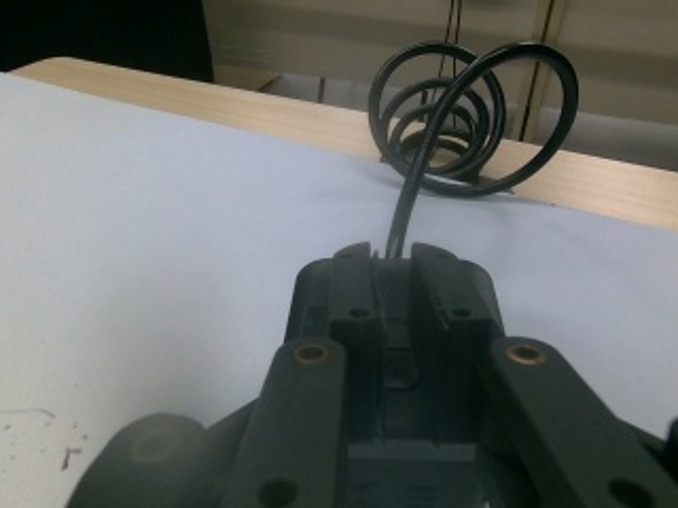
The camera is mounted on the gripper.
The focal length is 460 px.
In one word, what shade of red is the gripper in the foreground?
Black
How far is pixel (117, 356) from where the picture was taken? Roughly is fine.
19 cm
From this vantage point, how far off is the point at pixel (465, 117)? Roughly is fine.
31 cm
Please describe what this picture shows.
A dark robotic gripper extends over a white surface with a wooden edge, where a black looped cord-like object stands in front of the jaws.
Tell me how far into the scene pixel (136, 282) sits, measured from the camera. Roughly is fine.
22 cm
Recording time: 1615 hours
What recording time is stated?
The stated recording time is 1615 hours.
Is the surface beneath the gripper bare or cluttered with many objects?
Mostly bare, with small dark marks
